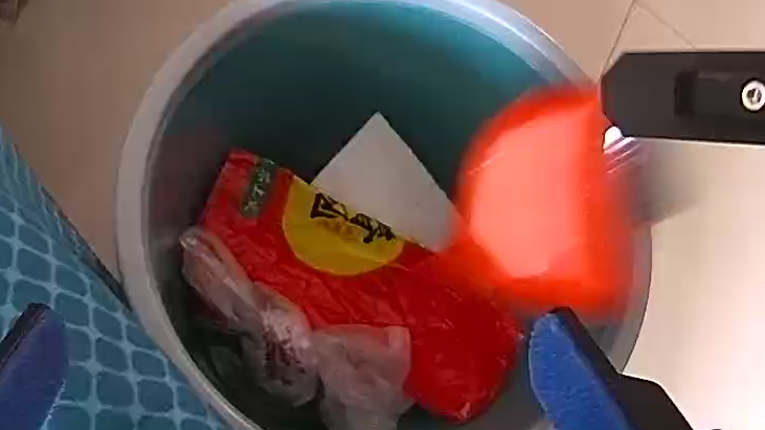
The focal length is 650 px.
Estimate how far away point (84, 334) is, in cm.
16.3
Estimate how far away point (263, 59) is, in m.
0.299
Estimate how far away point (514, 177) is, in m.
0.210
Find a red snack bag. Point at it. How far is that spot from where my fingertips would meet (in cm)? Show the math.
Where the fingertips would meet: pixel (292, 313), depth ≈ 13.1 cm
Red snack bag: pixel (333, 261), depth ≈ 34.4 cm
Forward = object depth − fingertip depth = 34.4 − 13.1 = 21.3 cm
Right of the fingertips ≈ 2.2 cm
Down from the fingertips ≈ 2.8 cm
Straight-line distance = √(forward² + right² + down²) = √(21.3² + 2.2² + 2.8²) = 21.6 cm
